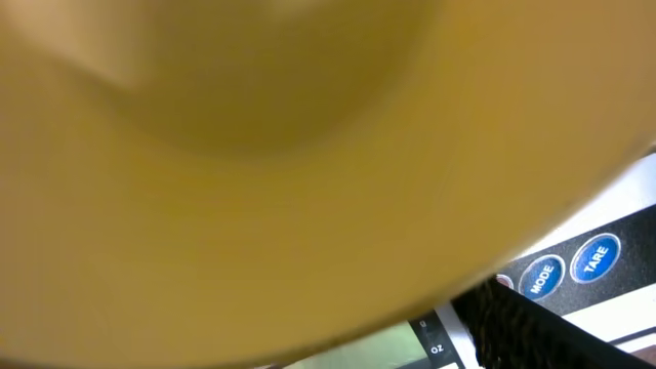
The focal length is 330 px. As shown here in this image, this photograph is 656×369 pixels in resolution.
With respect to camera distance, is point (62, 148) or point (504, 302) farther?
point (504, 302)

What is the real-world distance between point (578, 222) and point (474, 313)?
37mm

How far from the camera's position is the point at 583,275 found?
0.300ft

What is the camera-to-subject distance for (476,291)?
0.306ft

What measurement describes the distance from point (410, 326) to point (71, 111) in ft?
0.327

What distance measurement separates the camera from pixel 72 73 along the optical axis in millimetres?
66

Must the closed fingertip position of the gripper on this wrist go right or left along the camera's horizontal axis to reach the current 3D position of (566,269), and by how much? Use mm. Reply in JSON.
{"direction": "right", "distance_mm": 66}

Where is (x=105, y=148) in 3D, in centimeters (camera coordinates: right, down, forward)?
(-4.3, -0.7, 6.2)

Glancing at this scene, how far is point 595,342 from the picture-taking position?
2.39 inches

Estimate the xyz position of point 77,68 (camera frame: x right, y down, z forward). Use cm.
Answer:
(-5.1, -2.4, 6.7)

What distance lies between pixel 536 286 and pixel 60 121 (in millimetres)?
120

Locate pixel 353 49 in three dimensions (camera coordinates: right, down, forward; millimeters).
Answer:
(4, -27, 66)

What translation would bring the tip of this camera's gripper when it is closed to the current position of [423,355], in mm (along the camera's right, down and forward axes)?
(30, 19, 7)

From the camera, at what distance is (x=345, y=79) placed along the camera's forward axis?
0.219 ft

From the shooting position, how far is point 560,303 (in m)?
0.095

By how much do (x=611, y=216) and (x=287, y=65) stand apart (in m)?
0.090

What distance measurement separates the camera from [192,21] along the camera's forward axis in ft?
0.227

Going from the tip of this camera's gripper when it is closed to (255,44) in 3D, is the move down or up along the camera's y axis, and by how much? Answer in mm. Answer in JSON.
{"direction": "up", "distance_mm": 63}

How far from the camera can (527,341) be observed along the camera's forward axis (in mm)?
71

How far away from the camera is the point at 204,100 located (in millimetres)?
71

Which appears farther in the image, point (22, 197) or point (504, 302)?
point (504, 302)

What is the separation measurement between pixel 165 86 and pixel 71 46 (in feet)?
0.062

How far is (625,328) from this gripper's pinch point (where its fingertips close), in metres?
0.088

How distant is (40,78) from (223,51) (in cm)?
3.4
